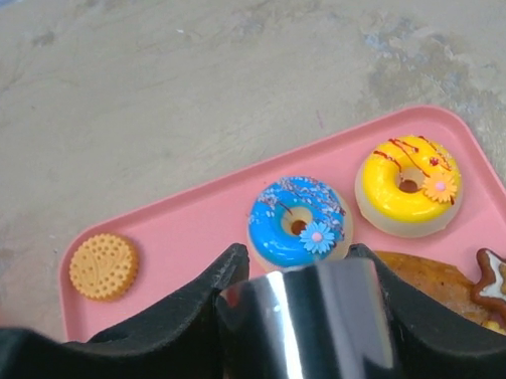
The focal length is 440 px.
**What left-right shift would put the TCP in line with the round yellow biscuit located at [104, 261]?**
Maybe 13.7 cm left.

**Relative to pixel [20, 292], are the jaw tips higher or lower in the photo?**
The jaw tips are higher in the photo.

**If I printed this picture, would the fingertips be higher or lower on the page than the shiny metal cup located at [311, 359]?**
In the picture, the fingertips appear higher than the shiny metal cup located at [311, 359].

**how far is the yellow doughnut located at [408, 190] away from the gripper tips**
approx 15.3 cm

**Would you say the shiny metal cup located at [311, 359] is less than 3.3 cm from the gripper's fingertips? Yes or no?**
No

